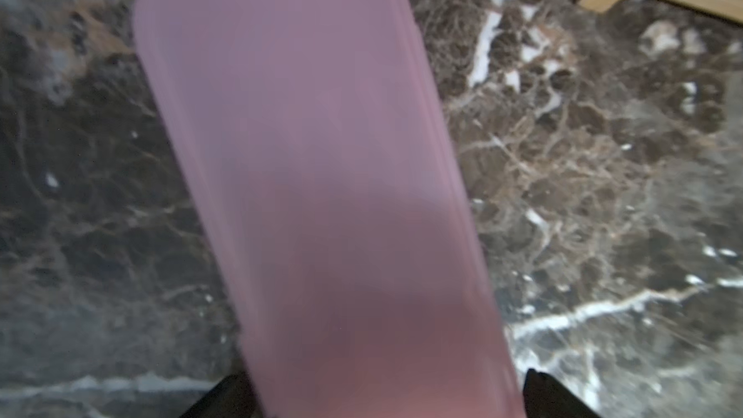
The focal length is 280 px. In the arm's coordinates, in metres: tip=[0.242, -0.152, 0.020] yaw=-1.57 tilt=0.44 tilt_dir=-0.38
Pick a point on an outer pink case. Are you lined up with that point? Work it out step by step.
Outer pink case: pixel (291, 79)
Where the gripper would land: (385, 375)
Gap right in the image ~ -0.031 m
Gap up in the image ~ 0.096 m
Image right, in the arm's axes = (cos(yaw), sin(yaw)) = (cos(-1.57), sin(-1.57)) = (0.001, -1.000)
Image up, in the arm's axes = (-sin(yaw), cos(yaw)) = (1.000, 0.001)
Move = gap right * image right + gap up * image up = -0.031 * (0.001, -1.000) + 0.096 * (1.000, 0.001) = (0.096, 0.031) m
Target = tip + move = (0.242, -0.152) + (0.096, 0.031) = (0.338, -0.121) m
Distance to move = sqrt(0.096**2 + 0.031**2) = 0.101 m
Lined up (within 0.02 m)? 0.101 >= 0.02, so no
